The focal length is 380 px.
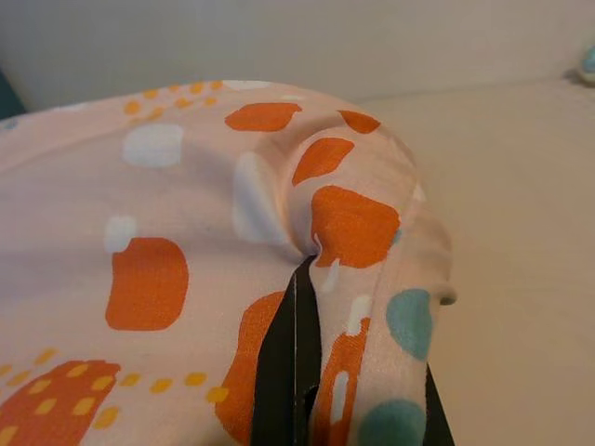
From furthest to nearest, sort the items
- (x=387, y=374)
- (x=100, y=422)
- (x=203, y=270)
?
(x=203, y=270)
(x=100, y=422)
(x=387, y=374)

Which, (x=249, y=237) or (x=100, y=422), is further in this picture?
(x=249, y=237)

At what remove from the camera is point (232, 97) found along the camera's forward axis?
0.156 meters

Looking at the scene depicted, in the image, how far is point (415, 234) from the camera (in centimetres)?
8.8

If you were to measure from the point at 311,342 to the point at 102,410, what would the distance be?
5.9 cm

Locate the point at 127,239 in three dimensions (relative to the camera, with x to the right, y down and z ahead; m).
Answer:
(-0.058, 0.007, 0.129)

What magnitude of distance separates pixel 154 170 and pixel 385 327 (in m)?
0.102

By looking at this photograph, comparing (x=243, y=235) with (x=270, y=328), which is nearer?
(x=270, y=328)

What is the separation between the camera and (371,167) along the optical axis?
11.4 cm

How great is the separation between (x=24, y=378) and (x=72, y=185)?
64 millimetres

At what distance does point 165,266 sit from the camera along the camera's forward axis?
0.409 ft

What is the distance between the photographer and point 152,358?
0.107 metres

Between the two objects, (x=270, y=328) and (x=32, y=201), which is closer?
(x=270, y=328)

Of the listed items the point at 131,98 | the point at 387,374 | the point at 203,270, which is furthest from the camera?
the point at 131,98

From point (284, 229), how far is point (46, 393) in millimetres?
79

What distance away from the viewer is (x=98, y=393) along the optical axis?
3.91 inches

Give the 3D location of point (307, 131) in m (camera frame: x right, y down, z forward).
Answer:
(0.003, -0.032, 0.138)

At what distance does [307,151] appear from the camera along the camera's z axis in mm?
131

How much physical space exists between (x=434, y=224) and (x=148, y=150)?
10.1 cm

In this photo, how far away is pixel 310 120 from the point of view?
0.457ft

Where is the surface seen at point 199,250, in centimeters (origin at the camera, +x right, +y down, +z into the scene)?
(-3.2, 1.0, 12.5)

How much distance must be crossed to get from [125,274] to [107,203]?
2.7 centimetres

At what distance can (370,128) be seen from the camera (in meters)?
0.142
